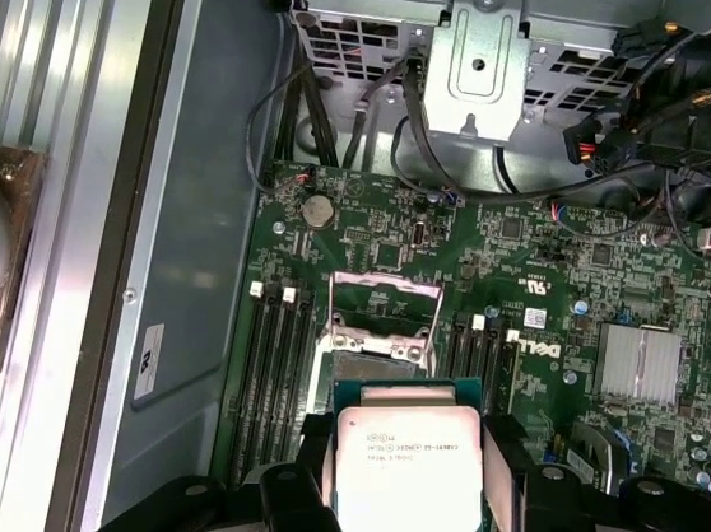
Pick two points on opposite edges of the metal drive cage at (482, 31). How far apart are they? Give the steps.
True size ≈ 19.5 cm
Endpoints: (300, 31), (707, 31)
Apparent size = 707 - 300 = 407 px
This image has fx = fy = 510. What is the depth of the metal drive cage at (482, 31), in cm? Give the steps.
Distance = focal length × true size / apparent size = 510 × 19.5 / 407 = 24.4 cm
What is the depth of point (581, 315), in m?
0.311
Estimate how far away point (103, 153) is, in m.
0.352
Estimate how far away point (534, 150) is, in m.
0.335
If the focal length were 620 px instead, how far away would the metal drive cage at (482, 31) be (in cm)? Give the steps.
Distance = focal length × true size / apparent size = 620 × 19.5 / 407 = 29.7 cm
